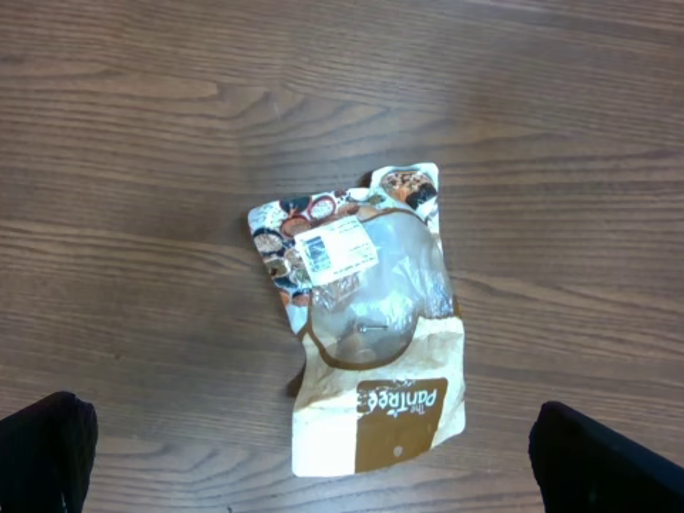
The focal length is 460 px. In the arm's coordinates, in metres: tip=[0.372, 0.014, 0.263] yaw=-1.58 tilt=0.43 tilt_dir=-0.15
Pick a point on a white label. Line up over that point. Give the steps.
White label: pixel (338, 250)
Spot straight below the gripper: (287, 293)
Offset right in the picture ≈ 0.035 m
Offset up in the picture ≈ 0.032 m
Picture right, in the arm's axes = (cos(yaw), sin(yaw)) = (cos(-1.58), sin(-1.58)) = (-0.009, -1.000)
Picture up, in the arm's axes = (-sin(yaw), cos(yaw)) = (1.000, -0.009)
Move = offset right · picture right + offset up · picture up = 0.035 · (-0.009, -1.000) + 0.032 · (1.000, -0.009) = (0.032, -0.035) m
New position = tip + move = (0.372, 0.014) + (0.032, -0.035) = (0.404, -0.021) m
Length of the move = √(0.032² + (-0.035)²) = 0.047 m
Lined up to begin with (within 0.02 m)? 0.047 ≥ 0.02, so no
